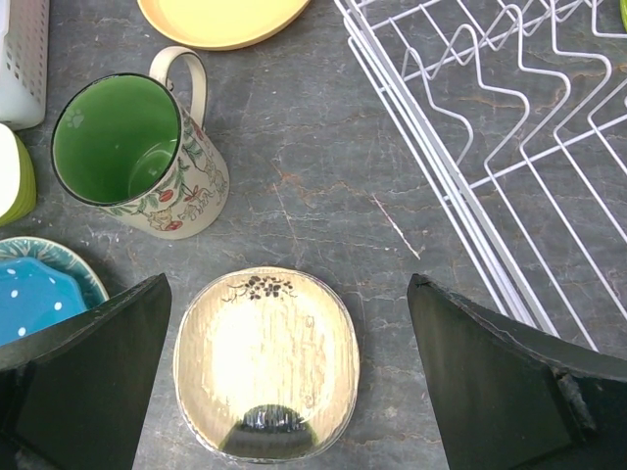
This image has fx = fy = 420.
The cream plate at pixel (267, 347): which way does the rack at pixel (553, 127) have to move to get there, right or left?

left

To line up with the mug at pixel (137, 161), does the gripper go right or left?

left

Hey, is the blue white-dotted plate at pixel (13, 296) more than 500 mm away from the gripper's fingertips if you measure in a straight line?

nope

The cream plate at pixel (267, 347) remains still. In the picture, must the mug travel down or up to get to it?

down

